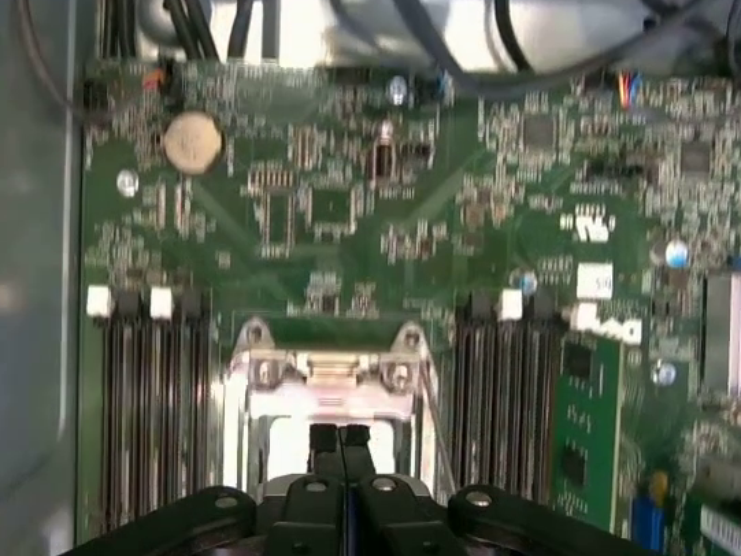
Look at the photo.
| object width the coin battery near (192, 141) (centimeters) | 2 |
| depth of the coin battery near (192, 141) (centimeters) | 19 |
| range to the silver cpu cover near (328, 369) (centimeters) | 19 |
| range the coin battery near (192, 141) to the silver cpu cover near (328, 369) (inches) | 4 |
